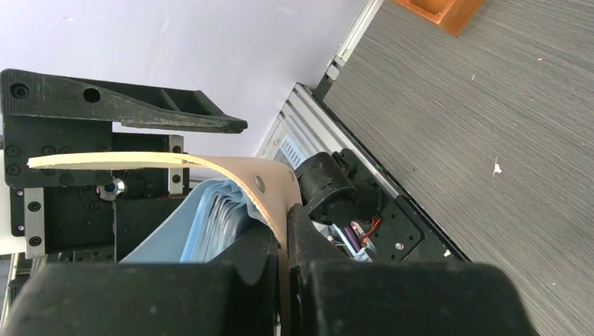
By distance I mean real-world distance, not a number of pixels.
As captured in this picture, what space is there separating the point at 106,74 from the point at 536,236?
63.0 cm

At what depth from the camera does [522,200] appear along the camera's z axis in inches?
14.12

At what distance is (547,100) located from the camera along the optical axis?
353 mm

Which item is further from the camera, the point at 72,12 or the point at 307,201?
the point at 72,12

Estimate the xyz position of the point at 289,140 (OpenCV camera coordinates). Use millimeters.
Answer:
(-17, -59, 688)

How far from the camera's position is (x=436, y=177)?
438 millimetres

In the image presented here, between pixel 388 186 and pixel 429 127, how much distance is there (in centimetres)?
10.2

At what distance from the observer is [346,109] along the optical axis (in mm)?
578

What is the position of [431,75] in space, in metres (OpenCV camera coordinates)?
(0.188, -0.130, 0.461)

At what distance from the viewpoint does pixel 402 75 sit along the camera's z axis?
0.498m

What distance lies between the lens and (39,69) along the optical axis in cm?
47.7

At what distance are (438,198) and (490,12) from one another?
24.2 cm

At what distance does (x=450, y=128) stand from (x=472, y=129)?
0.028 metres

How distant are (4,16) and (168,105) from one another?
42.5cm

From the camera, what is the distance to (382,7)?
543mm

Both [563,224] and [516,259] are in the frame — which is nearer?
[563,224]

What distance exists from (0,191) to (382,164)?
18.02 inches

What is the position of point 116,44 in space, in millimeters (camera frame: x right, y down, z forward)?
(-281, -192, 499)

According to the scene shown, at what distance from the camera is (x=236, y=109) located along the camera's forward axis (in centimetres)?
67.6

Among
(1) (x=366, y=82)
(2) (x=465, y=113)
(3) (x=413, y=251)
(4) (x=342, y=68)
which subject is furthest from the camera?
(4) (x=342, y=68)

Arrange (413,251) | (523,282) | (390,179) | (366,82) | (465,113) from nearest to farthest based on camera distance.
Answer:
(523,282) < (465,113) < (413,251) < (390,179) < (366,82)

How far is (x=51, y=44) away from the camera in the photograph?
0.463m

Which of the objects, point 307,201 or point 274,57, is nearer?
point 307,201
